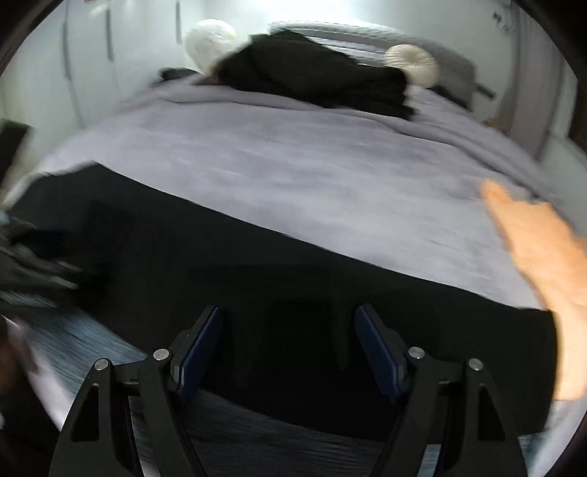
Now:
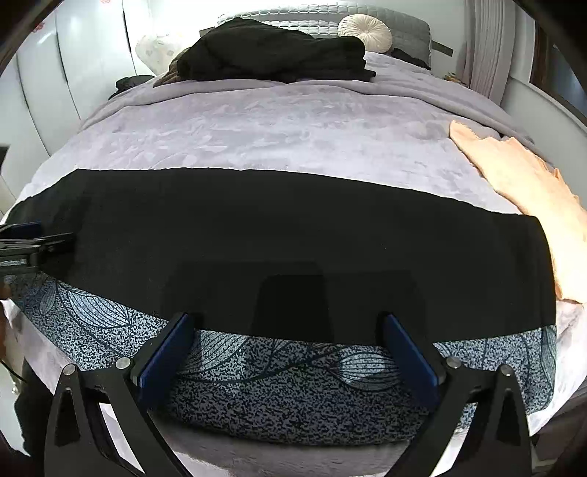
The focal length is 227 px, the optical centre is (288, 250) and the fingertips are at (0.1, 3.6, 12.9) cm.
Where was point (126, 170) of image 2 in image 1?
[135, 182]
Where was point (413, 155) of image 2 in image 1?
[440, 218]
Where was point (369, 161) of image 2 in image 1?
[392, 221]
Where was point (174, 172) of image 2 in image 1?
[180, 202]
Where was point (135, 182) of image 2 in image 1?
[139, 199]
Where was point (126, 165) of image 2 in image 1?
[139, 171]
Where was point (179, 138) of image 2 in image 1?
[200, 152]
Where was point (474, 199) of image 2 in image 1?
[492, 286]
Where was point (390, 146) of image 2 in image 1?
[418, 204]
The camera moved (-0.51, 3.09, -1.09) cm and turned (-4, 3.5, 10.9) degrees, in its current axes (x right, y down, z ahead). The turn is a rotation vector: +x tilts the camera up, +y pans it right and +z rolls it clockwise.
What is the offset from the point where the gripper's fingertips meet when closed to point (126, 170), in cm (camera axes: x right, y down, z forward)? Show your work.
Same point in image 1: (135, 182)
Lens distortion: too large to triangulate
Depth ≈ 18.9 cm
Right of the camera ≈ -17.7 cm
Down from the camera ≈ -8.6 cm
From the fingertips = (right, down, depth) − fingertips = (-17.7, -8.6, 18.9) − (0.1, 3.6, 12.9) = (-17.8, -12.2, 6.0) cm
Between the fingers? no
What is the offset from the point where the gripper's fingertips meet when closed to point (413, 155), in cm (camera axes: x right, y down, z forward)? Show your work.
Same point in image 1: (440, 218)
Lens distortion: too large to triangulate
Depth ≈ 20.1 cm
Right of the camera ≈ 13.4 cm
Down from the camera ≈ -10.1 cm
From the fingertips = (right, down, depth) − fingertips = (13.4, -10.1, 20.1) − (0.1, 3.6, 12.9) = (13.3, -13.7, 7.2) cm
Between the fingers? no
